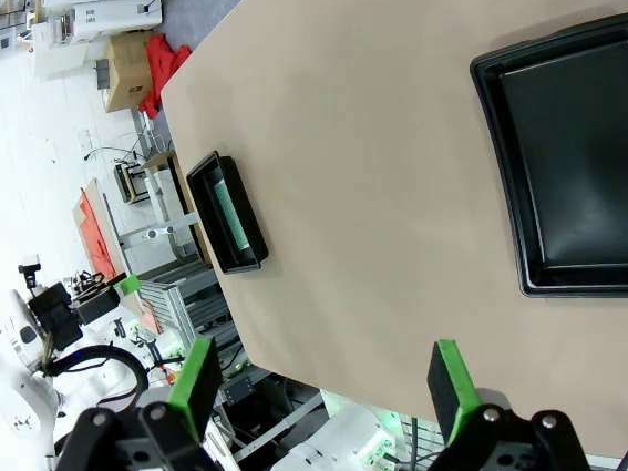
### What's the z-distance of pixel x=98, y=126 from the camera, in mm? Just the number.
2818

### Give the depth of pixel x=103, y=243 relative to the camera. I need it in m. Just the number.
1.595

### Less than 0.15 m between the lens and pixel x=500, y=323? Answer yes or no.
no

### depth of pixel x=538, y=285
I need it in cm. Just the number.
27.8

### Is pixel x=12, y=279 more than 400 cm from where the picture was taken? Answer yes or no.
no

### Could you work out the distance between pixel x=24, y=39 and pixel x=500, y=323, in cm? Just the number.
359.9

